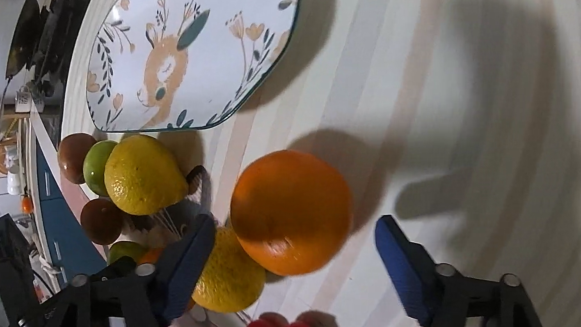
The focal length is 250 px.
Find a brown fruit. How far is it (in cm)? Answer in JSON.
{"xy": [82, 145], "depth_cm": 22.9}
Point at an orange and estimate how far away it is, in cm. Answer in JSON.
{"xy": [292, 204], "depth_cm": 10.7}
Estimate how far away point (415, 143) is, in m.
0.129
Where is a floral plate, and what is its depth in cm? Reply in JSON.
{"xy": [183, 49], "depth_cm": 18.1}
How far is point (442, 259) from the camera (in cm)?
12.3
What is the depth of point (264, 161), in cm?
12.1
